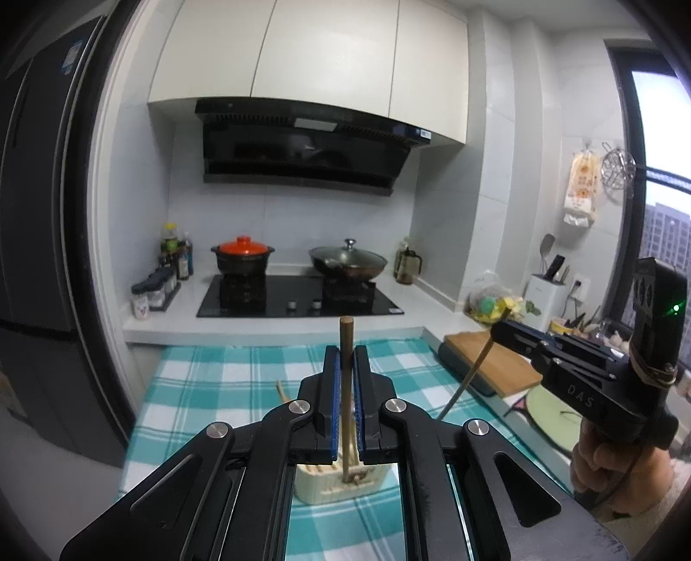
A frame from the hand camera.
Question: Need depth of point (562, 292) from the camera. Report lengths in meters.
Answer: around 0.779 meters

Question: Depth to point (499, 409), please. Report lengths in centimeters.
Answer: around 53.7 centimeters

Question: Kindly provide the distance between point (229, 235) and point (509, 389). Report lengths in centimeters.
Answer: around 123.9 centimeters

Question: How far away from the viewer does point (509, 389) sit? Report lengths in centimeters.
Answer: around 54.6 centimeters

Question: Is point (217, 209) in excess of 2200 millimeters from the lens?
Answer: no

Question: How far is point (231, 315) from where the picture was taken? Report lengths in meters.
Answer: around 0.803 meters

